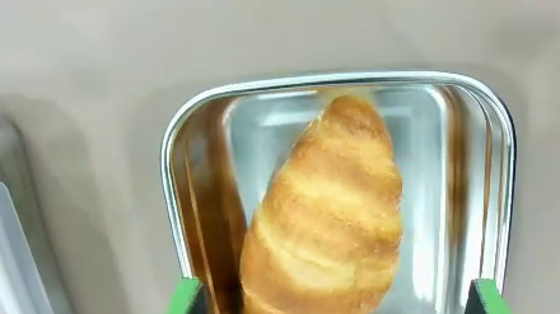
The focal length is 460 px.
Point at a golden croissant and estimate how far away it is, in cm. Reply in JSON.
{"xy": [322, 228], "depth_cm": 17.4}
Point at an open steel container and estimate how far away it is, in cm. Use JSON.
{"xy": [488, 214], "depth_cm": 18.4}
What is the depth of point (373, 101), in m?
0.203
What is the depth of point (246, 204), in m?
0.221
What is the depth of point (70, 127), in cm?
21.0
